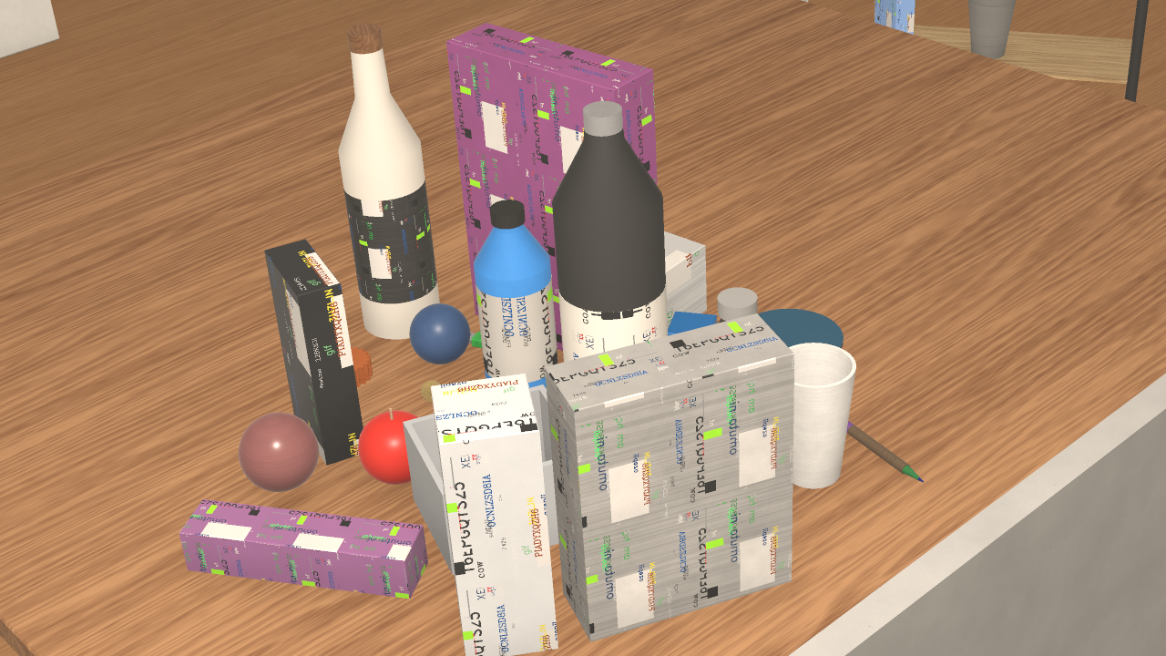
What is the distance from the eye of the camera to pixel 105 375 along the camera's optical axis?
157.0 cm

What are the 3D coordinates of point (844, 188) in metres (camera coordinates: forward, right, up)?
(1.807, 0.285, 0.152)

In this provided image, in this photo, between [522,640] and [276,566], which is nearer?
[522,640]

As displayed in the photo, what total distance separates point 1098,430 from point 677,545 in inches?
13.60

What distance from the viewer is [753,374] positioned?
3.781ft

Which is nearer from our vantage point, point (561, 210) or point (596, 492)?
point (596, 492)

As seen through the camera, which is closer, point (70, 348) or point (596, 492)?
point (596, 492)

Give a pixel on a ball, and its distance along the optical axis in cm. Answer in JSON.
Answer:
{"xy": [278, 452], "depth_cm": 135.9}

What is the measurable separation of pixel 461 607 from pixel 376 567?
0.109 metres

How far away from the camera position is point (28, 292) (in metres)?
1.715

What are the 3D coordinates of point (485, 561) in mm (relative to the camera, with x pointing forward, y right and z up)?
(1165, -68, -164)

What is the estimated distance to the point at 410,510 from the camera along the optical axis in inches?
53.87

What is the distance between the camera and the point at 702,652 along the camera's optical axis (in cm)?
120.7

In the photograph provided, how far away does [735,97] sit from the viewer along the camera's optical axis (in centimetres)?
202.5

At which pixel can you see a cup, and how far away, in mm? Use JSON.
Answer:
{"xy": [821, 412], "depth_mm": 1313}

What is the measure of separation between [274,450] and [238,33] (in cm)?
296.5

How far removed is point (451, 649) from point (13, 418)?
0.537 metres

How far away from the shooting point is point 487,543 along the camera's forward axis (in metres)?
1.157

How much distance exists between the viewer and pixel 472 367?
154.6cm
